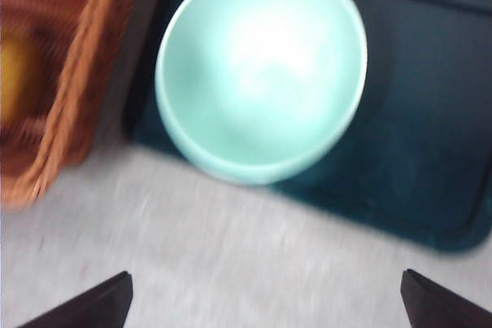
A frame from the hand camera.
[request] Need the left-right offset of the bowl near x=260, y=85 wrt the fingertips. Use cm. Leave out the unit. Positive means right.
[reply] -0.5
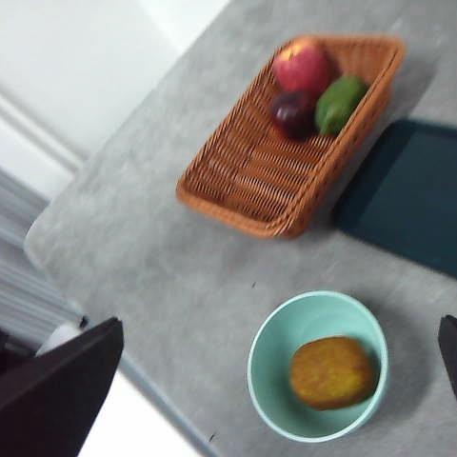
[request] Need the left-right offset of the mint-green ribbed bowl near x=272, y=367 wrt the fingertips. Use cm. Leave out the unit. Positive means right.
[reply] -0.8
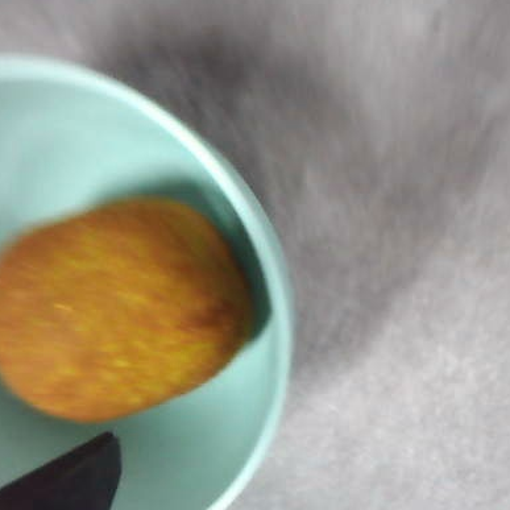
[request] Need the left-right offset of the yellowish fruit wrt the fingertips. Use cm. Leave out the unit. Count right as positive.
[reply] -5.6
